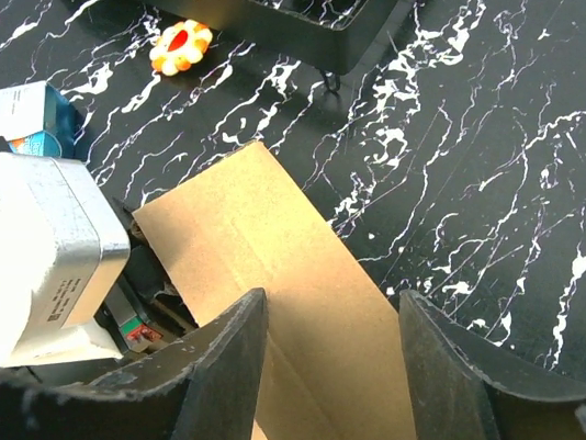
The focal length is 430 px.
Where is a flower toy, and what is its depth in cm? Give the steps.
Location: (182, 44)
Edges: (164, 74), (195, 22)
Size in pixels = √((195 − 164)² + (74 − 22)²) = 61 px
True size ≈ 6.1 cm
Depth = focal length × true size ÷ size in pixels = 430 × 6.1 ÷ 61 = 43.0 cm
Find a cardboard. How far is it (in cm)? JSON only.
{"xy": [238, 228], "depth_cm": 16.1}
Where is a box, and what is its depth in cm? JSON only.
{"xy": [33, 117], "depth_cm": 36.5}
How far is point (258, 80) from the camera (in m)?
0.421
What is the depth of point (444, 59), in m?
0.421
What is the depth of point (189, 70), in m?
0.429
